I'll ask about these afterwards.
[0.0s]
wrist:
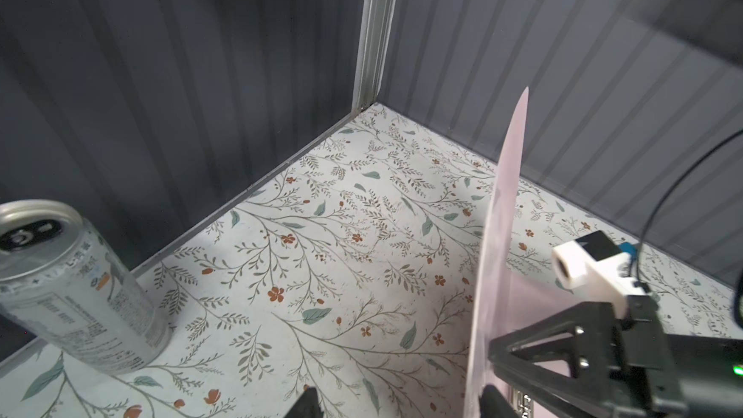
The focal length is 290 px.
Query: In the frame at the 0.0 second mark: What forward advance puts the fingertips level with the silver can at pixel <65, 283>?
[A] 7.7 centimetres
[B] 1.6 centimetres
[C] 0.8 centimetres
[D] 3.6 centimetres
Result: A
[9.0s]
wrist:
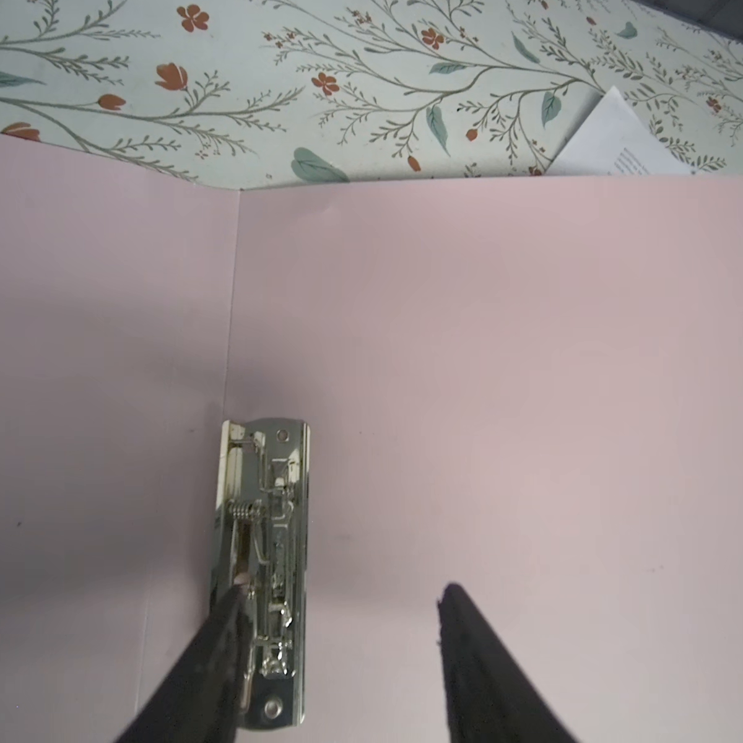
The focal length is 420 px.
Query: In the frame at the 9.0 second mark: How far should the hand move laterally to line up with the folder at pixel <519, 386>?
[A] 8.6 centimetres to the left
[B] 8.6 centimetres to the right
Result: B
